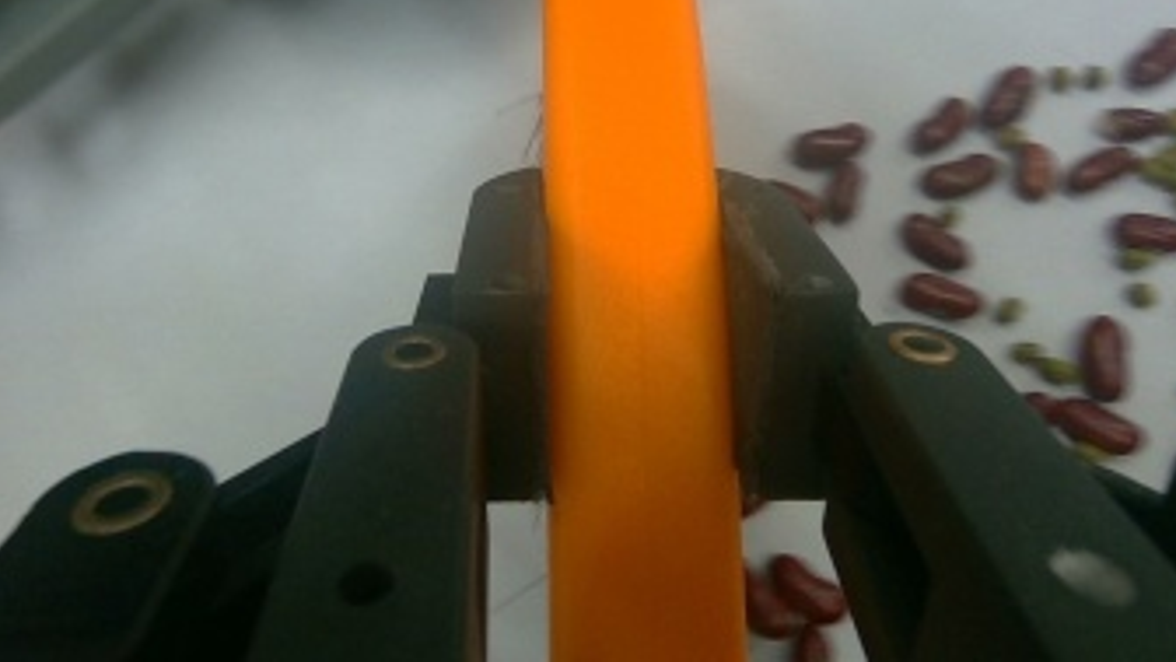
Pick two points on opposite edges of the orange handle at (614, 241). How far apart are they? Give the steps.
True size ~ 2.0 cm
Edges: (551, 242), (715, 241)
Size in the image = sqrt((715 - 551)**2 + (242 - 241)**2) = 164 px
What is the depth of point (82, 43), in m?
0.18
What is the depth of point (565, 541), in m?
0.08
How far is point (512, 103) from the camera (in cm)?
18.6
